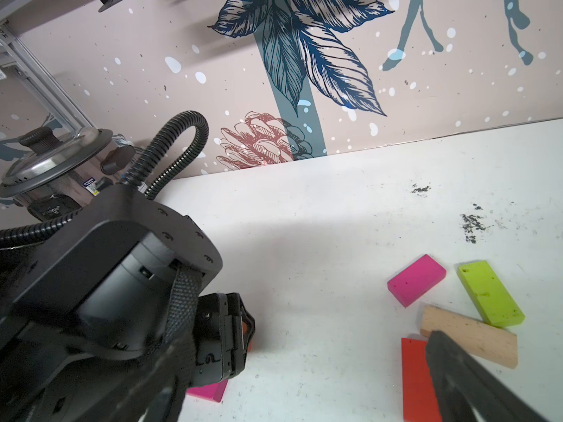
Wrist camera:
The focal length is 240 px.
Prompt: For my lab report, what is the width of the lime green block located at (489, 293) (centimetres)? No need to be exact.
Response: 3 cm.

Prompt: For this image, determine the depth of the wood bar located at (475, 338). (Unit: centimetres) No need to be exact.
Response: 21 cm.

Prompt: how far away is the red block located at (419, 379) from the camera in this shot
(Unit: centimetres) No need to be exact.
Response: 21 cm.

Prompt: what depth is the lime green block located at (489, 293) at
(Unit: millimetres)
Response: 237 mm.

